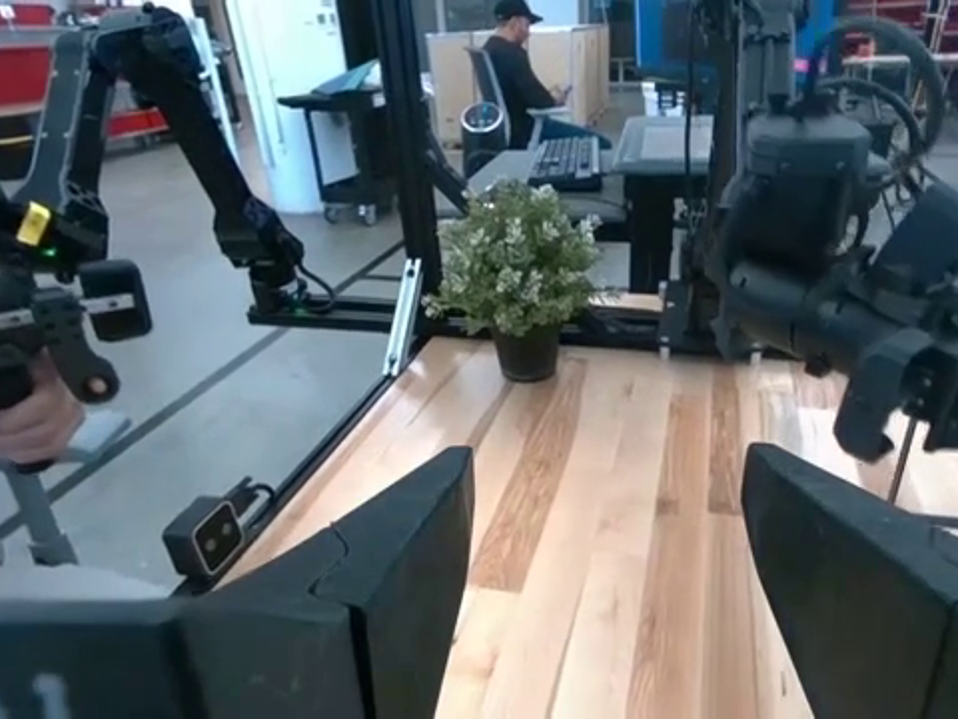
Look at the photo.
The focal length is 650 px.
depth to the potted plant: 64.3 cm
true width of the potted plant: 16.4 cm
